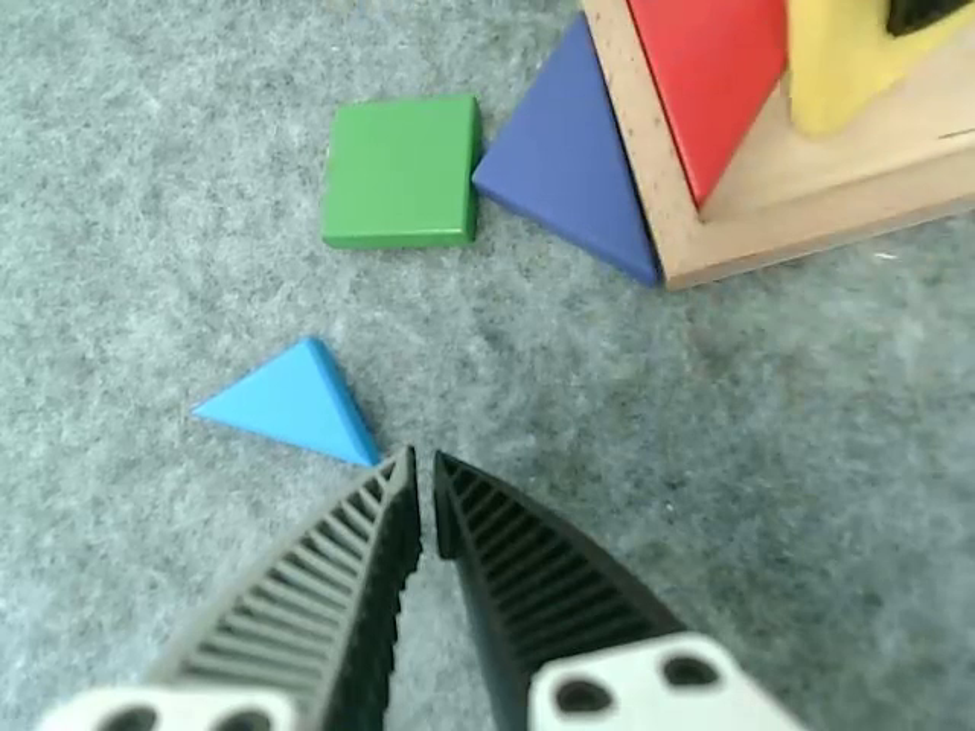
The green square is roughly 1.4 in across.
The camera depth at the dark blue triangle @ (572, 153) is 6.1 in.
The light blue triangle @ (291, 402) is at a depth of 6.4 in.
